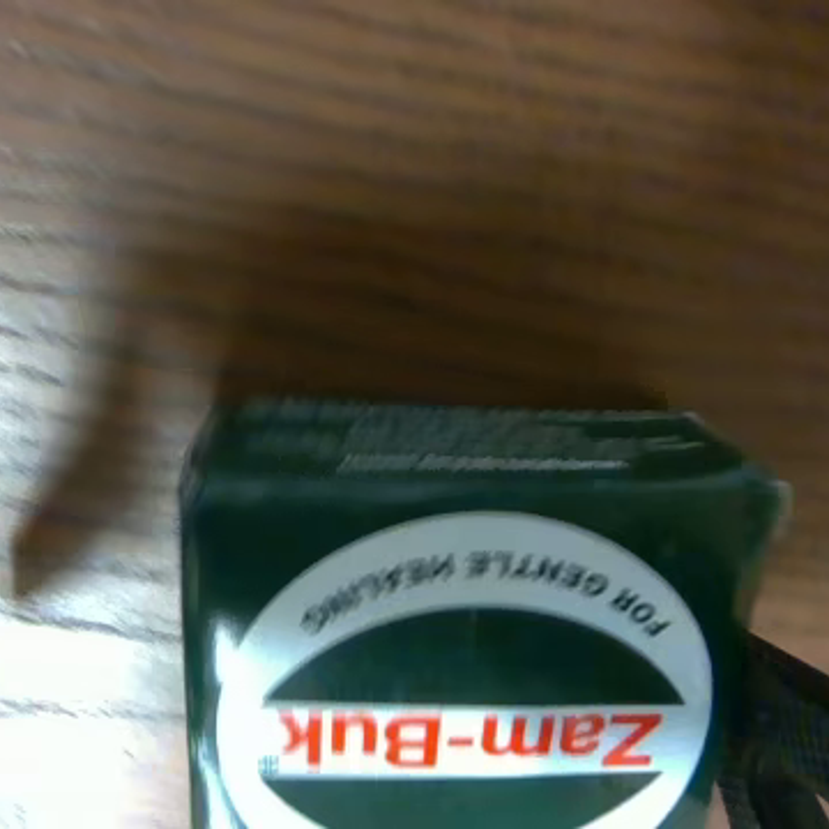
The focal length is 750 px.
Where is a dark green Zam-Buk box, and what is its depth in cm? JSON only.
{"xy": [470, 572], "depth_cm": 7.6}
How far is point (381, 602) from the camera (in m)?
0.076
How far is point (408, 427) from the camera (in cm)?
9.0
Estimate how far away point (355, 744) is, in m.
0.080
